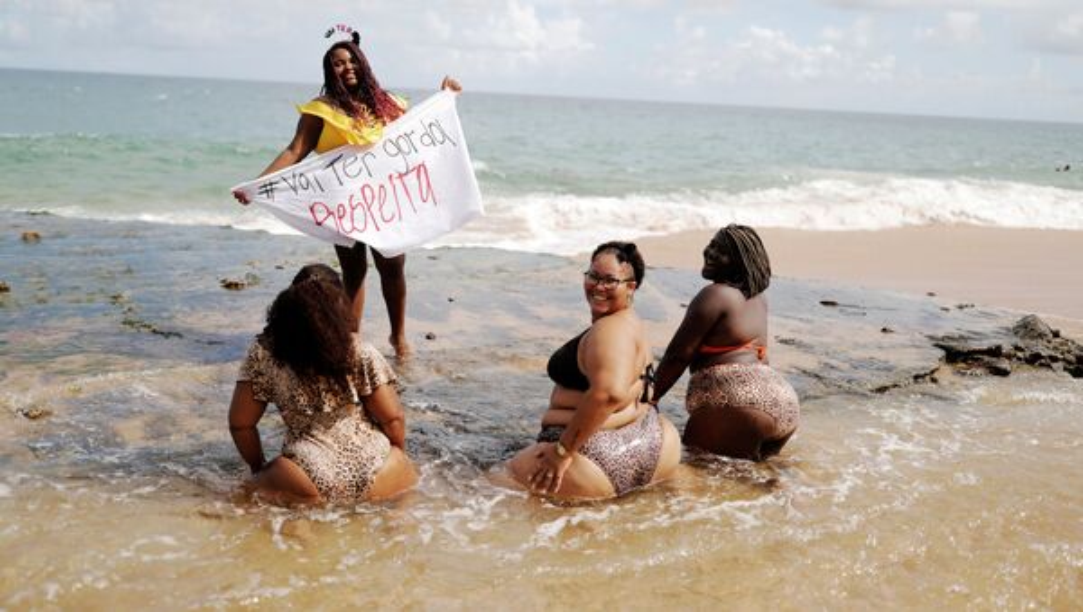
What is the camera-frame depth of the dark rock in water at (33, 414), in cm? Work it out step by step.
Opposite edges: (20, 414), (52, 411)
Physical span parallel to the image plane ≈ 17.0 cm
Apparent span = √((52 - 20)² + (414 - 411)²) = 32 px
Focal length ≈ 960 px
Distance = focal length · physical span / apparent span = 960 · 17.0 / 32 = 510.0 cm
